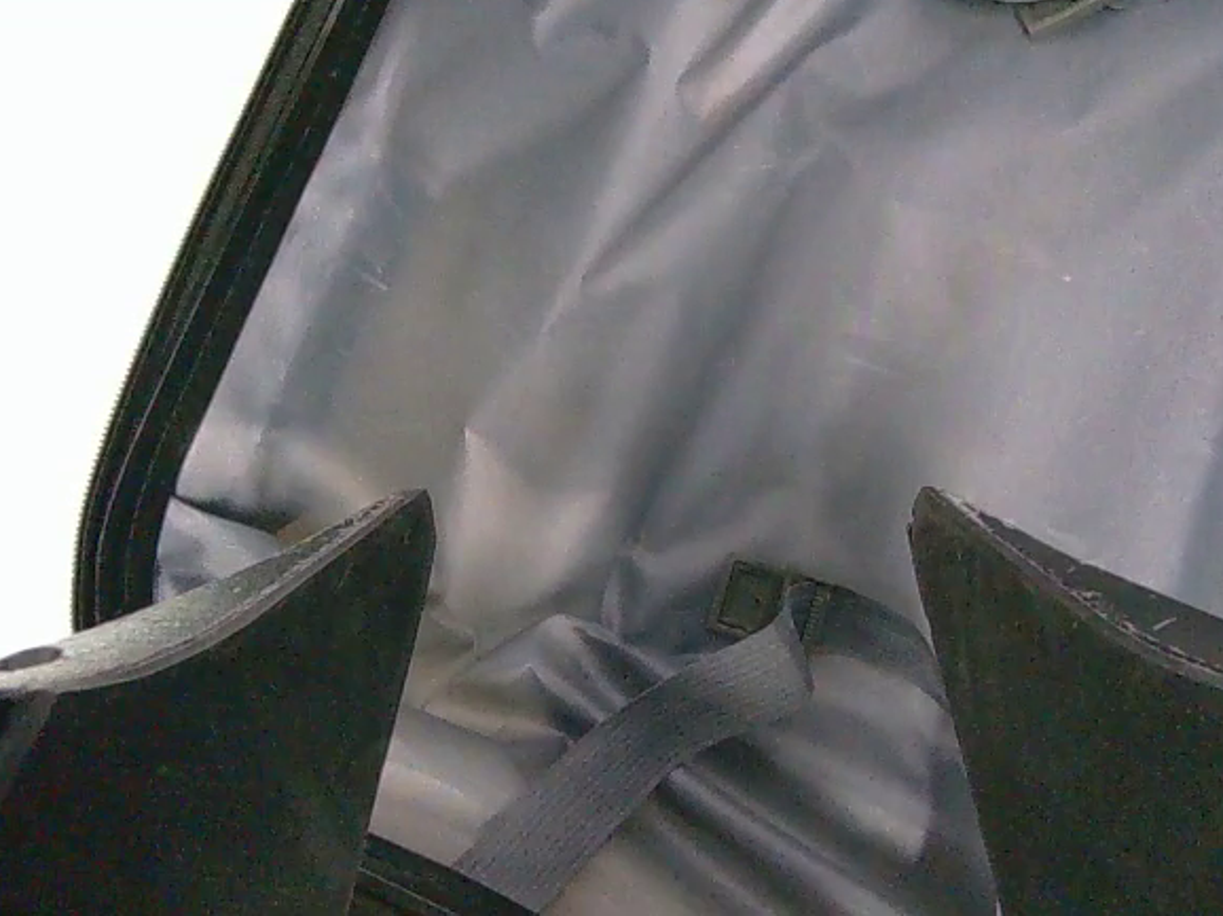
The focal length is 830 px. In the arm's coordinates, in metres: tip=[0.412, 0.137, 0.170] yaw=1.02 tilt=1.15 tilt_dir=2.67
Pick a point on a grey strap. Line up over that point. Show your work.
Grey strap: pixel (625, 745)
Going straight down, the gripper lands at: (739, 560)
Offset right in the image ≈ -0.027 m
Offset up in the image ≈ -0.051 m
Image right, in the arm's axes = (cos(yaw), sin(yaw)) = (cos(1.02), sin(1.02)) = (0.523, 0.852)
Image up, in the arm's axes = (-sin(yaw), cos(yaw)) = (-0.852, 0.523)
Move = offset right × image right + offset up × image up = -0.027 × (0.523, 0.852) + (-0.051) × (-0.852, 0.523) = (0.029, -0.050) m
Goal = tip + move = (0.412, 0.137) + (0.029, -0.050) = (0.441, 0.087) m
Length of the move = √(0.029² + (-0.050)²) = 0.058 m
Already lined up (within 0.02 m)? 0.058 ≥ 0.02, so no
